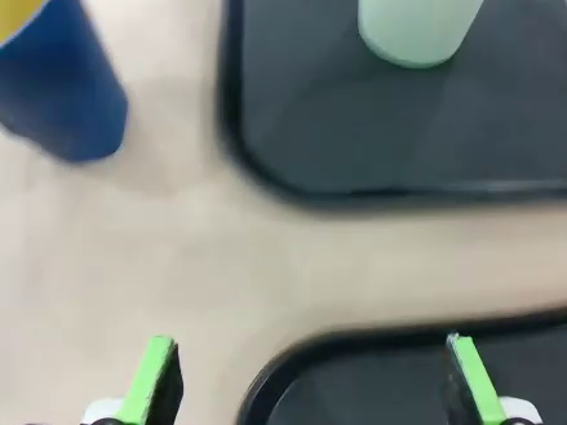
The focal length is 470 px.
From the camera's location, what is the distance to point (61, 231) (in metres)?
0.248

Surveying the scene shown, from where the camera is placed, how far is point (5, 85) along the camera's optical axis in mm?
168

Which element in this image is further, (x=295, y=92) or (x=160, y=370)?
(x=295, y=92)

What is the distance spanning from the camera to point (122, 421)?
98mm

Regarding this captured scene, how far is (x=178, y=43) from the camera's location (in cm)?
28.5

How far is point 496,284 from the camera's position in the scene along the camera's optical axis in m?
0.222

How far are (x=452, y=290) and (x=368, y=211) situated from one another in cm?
5.9

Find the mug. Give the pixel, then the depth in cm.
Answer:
(20, 49), 15.6 cm

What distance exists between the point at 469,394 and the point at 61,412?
20.8cm

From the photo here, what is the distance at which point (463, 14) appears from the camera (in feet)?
0.711

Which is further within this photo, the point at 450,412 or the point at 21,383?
the point at 21,383

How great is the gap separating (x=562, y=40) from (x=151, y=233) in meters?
0.294

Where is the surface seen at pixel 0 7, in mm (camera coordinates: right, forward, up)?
(-148, 194, 105)

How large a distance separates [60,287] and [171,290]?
2.64 inches

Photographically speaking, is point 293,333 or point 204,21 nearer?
point 293,333

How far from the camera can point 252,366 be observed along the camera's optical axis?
21.9cm

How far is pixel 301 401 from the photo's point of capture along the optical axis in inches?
8.24

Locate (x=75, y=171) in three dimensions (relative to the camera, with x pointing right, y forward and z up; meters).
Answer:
(-0.124, 0.260, 0.025)
